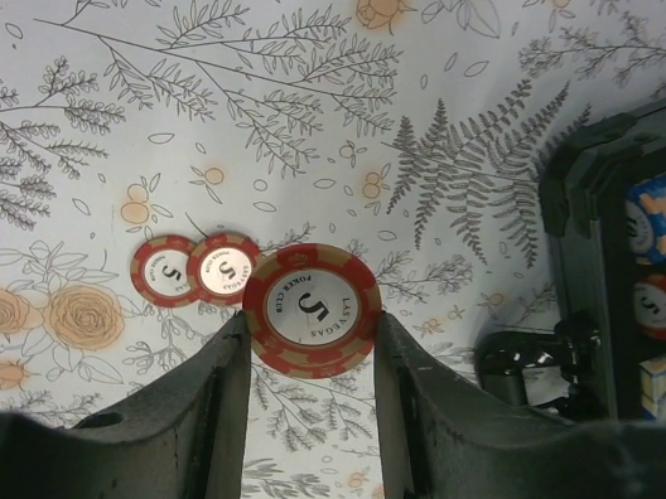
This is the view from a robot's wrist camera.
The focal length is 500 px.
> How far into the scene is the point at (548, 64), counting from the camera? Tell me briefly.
24.6 cm or so.
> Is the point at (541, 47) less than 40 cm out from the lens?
Yes.
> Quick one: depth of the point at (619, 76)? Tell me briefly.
Around 25.5 cm.
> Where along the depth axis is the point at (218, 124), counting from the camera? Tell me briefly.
Around 22.8 cm.
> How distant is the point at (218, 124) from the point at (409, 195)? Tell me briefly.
~10.2 cm
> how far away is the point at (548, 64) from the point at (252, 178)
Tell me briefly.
About 15.5 cm.
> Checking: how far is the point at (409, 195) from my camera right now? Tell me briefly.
Around 25.9 cm.
